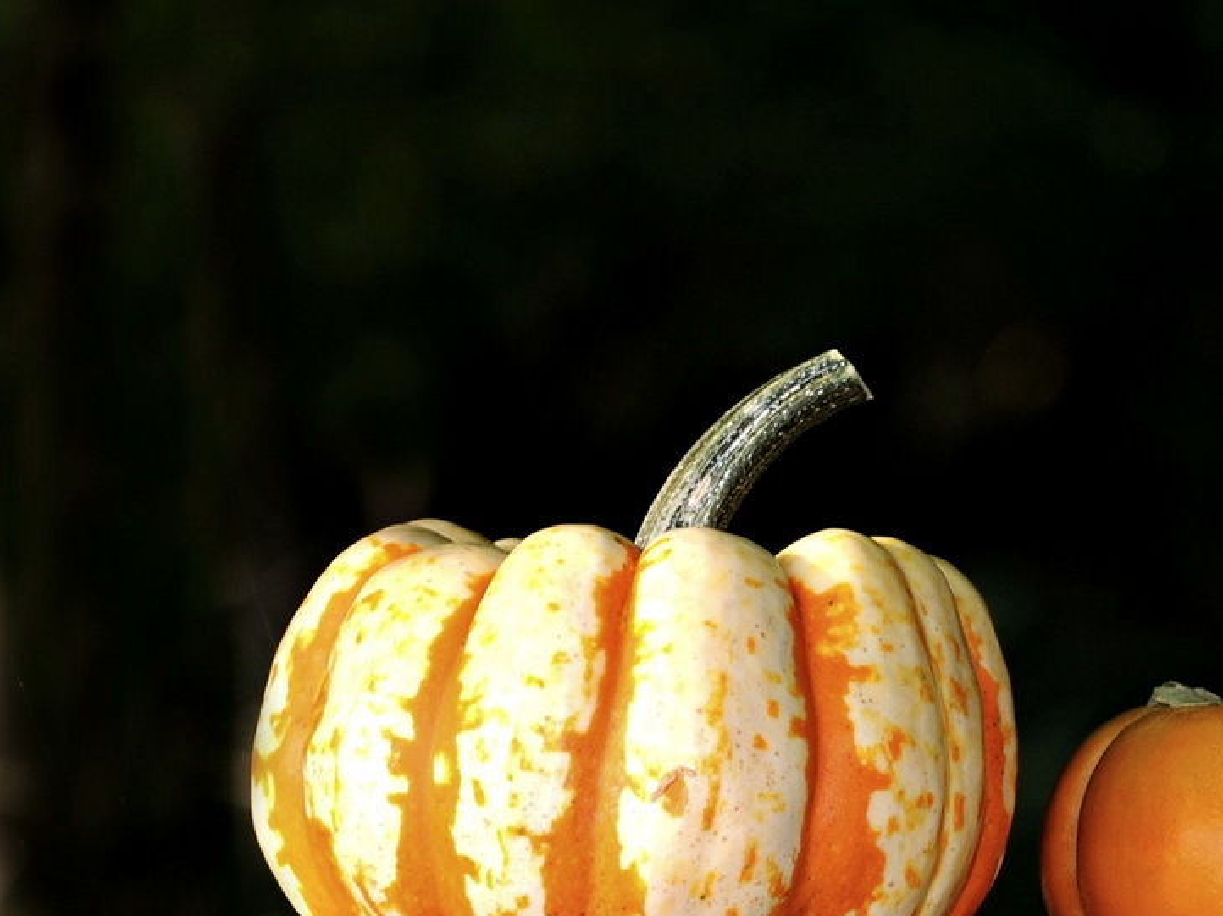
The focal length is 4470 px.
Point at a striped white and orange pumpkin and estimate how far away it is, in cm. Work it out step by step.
Pixel: (636, 762)
Opposite edges: (253, 755), (1013, 769)
Span in the image = sqrt((1013 - 253)^2 + (769 - 755)^2) = 760 px
Physical span ≈ 9.8 cm
Distance from the camera = focal length * physical span / span in the image = 4470 * 9.8 / 760 = 57.6 cm
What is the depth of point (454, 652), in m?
0.579
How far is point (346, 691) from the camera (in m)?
0.580
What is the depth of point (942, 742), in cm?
58.8
